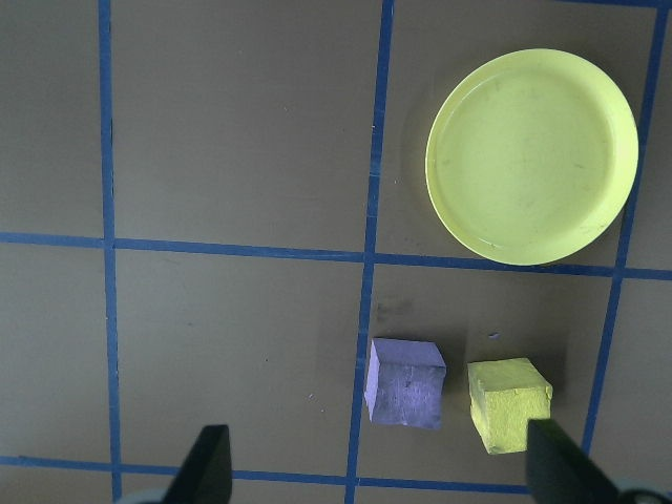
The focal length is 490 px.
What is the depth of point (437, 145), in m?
0.43
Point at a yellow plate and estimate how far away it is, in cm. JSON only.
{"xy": [530, 162], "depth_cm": 43.5}
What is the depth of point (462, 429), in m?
0.49
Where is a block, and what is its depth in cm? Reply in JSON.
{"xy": [406, 370], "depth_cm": 41.9}
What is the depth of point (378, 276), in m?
0.46
